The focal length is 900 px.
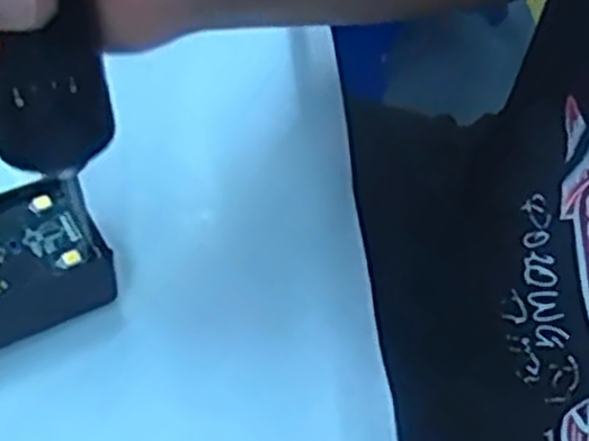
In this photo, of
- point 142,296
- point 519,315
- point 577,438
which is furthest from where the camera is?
point 519,315

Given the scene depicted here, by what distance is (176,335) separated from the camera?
308 mm

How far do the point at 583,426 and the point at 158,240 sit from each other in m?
0.158

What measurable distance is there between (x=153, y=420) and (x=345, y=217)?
104mm

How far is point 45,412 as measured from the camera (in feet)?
0.947

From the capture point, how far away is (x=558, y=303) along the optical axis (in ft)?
1.078

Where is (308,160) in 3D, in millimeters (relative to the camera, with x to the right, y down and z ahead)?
(6, -24, 355)

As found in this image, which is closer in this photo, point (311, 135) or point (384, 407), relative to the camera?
point (384, 407)

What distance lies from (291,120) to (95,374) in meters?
0.126

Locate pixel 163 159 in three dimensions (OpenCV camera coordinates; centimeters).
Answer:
(-4.8, -2.3, 33.7)

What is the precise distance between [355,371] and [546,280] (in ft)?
0.287

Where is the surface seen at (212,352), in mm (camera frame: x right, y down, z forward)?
(-27, 44, 305)

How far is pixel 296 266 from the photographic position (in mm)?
330

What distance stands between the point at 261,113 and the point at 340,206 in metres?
0.051

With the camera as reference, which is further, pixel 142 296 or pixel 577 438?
pixel 142 296

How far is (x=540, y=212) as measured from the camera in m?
0.352

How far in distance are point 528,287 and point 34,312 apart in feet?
0.593

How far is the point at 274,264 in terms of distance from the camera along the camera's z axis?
330 millimetres

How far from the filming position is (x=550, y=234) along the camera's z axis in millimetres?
342

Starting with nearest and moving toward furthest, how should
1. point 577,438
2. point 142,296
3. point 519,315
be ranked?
point 577,438, point 142,296, point 519,315

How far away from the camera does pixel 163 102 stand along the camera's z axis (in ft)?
1.138

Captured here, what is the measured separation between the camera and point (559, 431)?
0.293 metres
